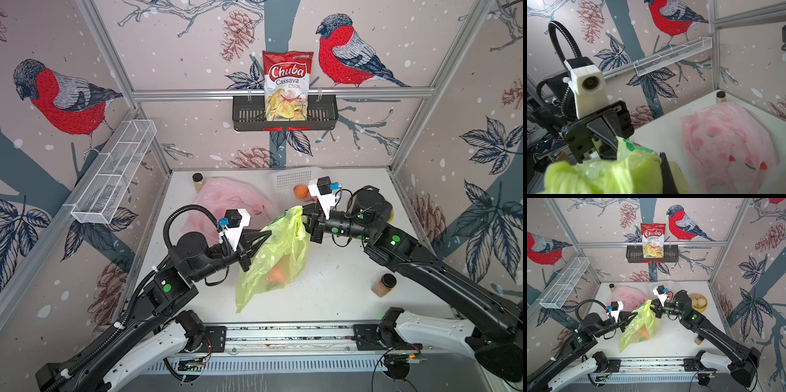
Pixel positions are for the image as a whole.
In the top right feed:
Of the two, the spot at <745, 166> and the spot at <780, 120>, the farther is the spot at <780, 120>.
Of the two, the spot at <645, 19> and the spot at <780, 180>, the farther is the spot at <645, 19>.
Of the two, the spot at <546, 145> and the spot at <534, 74>, the farther is the spot at <546, 145>.
From the viewpoint of this photo, the spot at <712, 20> is 64.3 cm away.
The distance of the spot at <645, 19> from the spot at <780, 120> is about 78.5 cm.
The straight-line distance between the spot at <745, 166> and the spot at <712, 20> is 70.6 cm.
The distance separating the spot at <534, 74> and the spot at <780, 180> is roughly 98.1 cm.
